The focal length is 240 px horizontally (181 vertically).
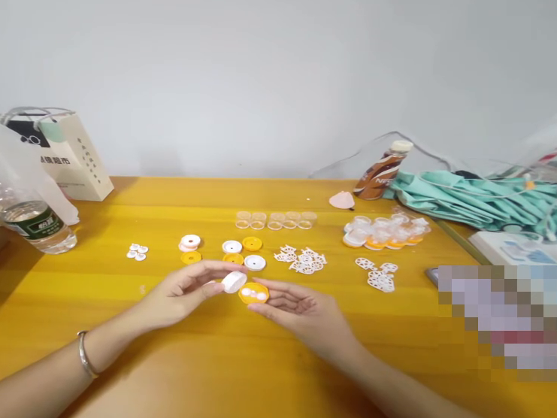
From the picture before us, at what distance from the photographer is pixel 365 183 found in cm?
59.7

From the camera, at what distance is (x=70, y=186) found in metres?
0.431

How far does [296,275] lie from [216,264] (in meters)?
0.176

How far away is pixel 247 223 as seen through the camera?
47.4cm

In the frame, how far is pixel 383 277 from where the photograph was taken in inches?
16.62

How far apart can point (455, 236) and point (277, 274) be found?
368 millimetres

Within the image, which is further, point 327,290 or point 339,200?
point 339,200

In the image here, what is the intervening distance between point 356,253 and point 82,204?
1.922 feet

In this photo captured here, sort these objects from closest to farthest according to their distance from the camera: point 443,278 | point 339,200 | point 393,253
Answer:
point 443,278 → point 393,253 → point 339,200

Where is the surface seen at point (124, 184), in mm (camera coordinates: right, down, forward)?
(-400, -90, 547)

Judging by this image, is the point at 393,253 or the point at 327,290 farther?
the point at 393,253

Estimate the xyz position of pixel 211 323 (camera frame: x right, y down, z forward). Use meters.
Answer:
(-0.087, 0.203, 0.297)

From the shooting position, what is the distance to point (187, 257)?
1.247ft

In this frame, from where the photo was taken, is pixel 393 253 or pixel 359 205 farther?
pixel 359 205

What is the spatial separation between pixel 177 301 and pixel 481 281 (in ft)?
1.340

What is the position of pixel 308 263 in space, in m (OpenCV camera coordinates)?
(0.044, 0.120, 0.416)

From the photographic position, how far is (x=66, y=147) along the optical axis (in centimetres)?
35.3

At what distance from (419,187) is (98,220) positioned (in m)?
0.668

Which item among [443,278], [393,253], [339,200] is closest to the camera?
[443,278]

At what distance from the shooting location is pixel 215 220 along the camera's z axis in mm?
482

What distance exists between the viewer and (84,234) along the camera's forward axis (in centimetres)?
38.0

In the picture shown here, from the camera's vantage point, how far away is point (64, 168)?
0.387 meters

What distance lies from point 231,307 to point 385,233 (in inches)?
12.04
